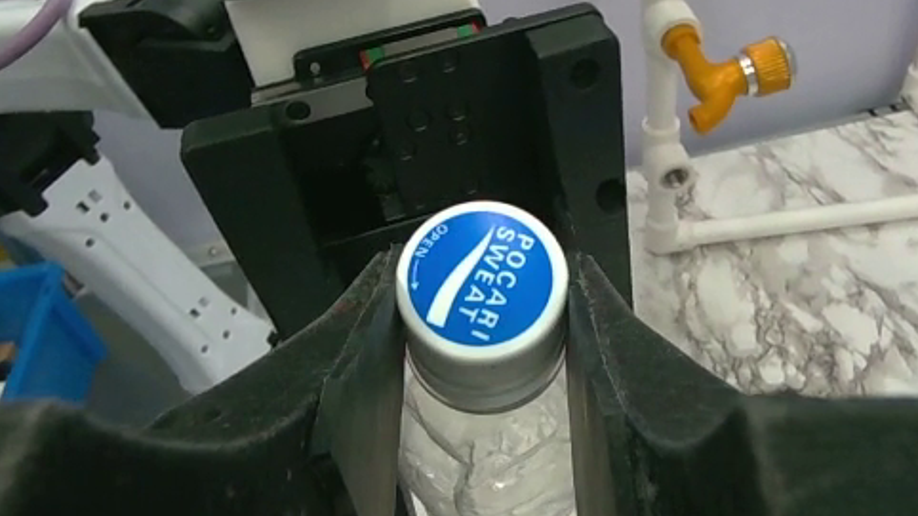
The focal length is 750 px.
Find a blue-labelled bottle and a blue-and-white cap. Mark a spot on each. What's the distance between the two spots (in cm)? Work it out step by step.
Blue-labelled bottle: at (486, 459), depth ≈ 14.9 cm
Blue-and-white cap: at (482, 294), depth ≈ 12.2 cm
Difference in the image plane ≈ 3.8 cm
Depth difference = 14.9 - 12.2 = 2.7 cm
Distance = √(difference in the image plane² + depth difference²) = √(3.8² + 2.7²) = 4.7 cm
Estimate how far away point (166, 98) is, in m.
0.293
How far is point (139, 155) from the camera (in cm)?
76.0
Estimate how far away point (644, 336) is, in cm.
9.7
